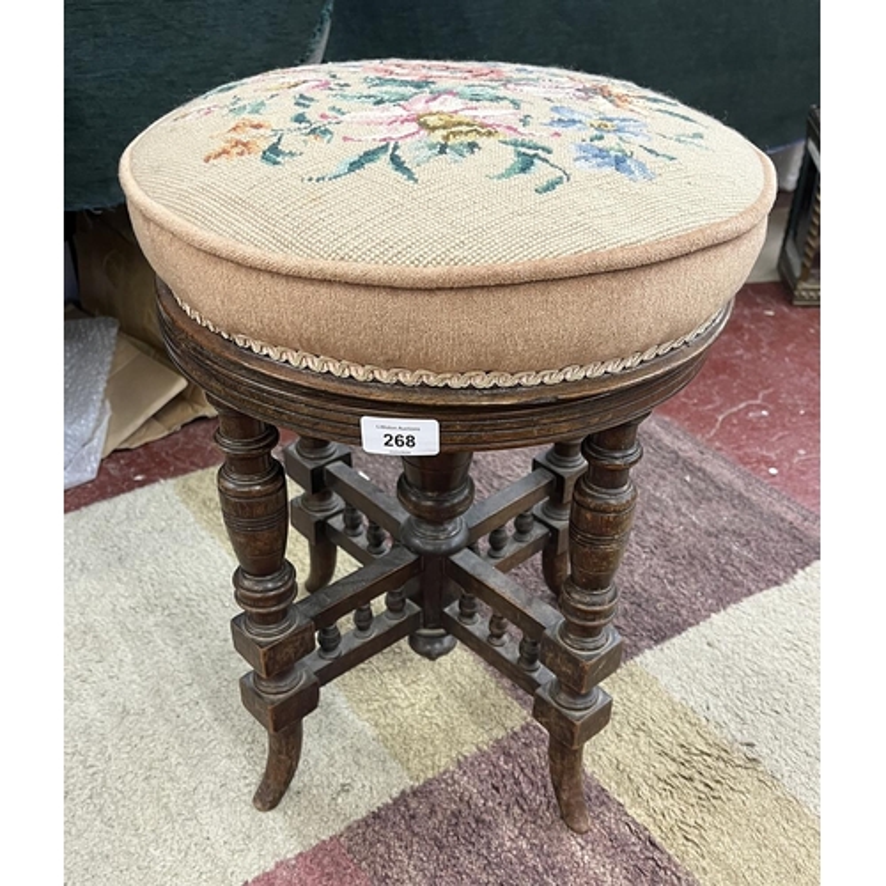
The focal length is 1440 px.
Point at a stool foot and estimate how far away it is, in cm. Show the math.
Pixel: (569, 784)
Endpoints: (560, 741), (580, 831)
Apparent span = √((580 - 560)² + (831 - 741)²) = 92 px
Real span ≈ 6.6 cm
Distance from the camera = focal length × real span / apparent span = 1440 × 6.6 / 92 = 103.3 cm
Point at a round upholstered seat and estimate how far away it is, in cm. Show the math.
Pixel: (445, 220)
Endpoints: (132, 209), (764, 231)
Apparent span = √((764 - 132)² + (231 - 209)²) = 632 px
Real span ≈ 35.6 cm
Distance from the camera = focal length × real span / apparent span = 1440 × 35.6 / 632 = 81.1 cm
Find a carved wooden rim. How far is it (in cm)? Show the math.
Pixel: (445, 404)
Endpoints: (174, 362), (674, 394)
Apparent span = √((674 - 174)² + (394 - 362)²) = 501 px
Real span ≈ 29.0 cm
Distance from the camera = focal length × real span / apparent span = 1440 × 29.0 / 501 = 83.4 cm
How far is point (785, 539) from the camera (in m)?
1.321
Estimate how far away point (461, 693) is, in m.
1.144
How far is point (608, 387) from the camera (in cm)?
83.1
